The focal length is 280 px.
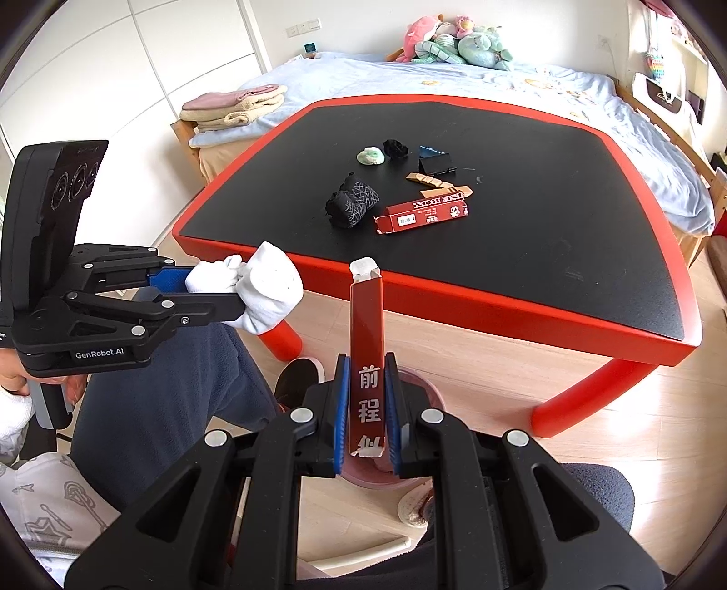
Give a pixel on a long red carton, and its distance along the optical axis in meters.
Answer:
[367, 336], 0.119 meters

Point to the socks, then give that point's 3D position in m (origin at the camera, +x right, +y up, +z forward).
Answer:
(268, 291), at (-0.051, 0.002, 0.144)

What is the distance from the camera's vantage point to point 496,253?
222 millimetres

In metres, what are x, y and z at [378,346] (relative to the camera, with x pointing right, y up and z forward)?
(0.006, -0.022, 0.115)

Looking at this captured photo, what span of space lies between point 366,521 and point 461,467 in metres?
0.610

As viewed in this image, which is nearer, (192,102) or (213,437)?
(213,437)

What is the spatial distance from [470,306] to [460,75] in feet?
3.713

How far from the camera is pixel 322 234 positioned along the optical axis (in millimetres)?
274

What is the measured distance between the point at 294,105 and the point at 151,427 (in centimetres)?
101.7

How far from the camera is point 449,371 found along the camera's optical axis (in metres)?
0.632

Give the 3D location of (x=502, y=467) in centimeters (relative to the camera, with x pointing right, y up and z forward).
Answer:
(3.7, -4.6, 5.7)

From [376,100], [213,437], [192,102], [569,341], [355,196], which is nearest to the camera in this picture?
[213,437]

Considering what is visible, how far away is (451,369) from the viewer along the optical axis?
633mm

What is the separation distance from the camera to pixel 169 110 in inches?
39.73

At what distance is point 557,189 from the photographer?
0.852 feet

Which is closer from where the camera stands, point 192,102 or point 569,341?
point 569,341

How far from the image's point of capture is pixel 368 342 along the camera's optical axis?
0.118 meters

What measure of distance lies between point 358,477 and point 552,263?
1.310ft

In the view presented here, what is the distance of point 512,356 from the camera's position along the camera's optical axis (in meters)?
0.616
